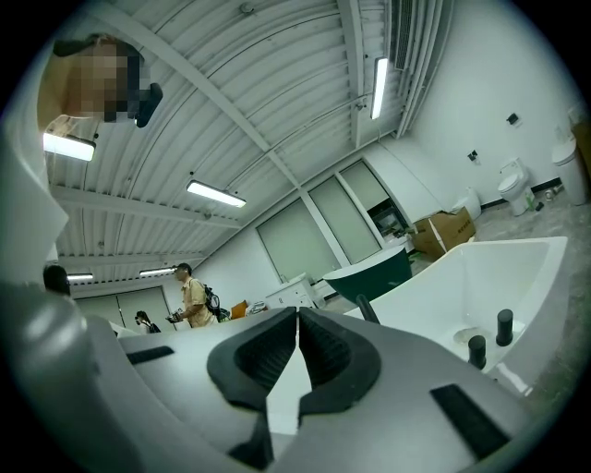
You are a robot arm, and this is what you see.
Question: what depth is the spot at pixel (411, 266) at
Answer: Around 206.5 centimeters.

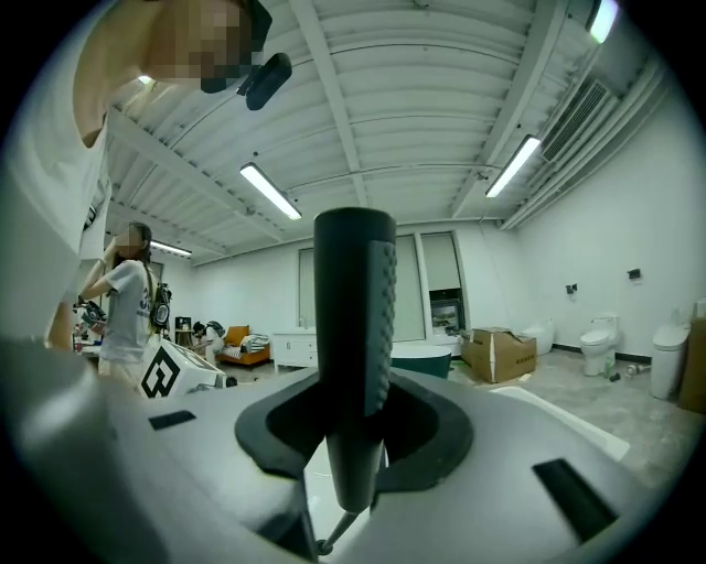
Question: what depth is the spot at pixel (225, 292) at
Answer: Around 376.3 centimeters.

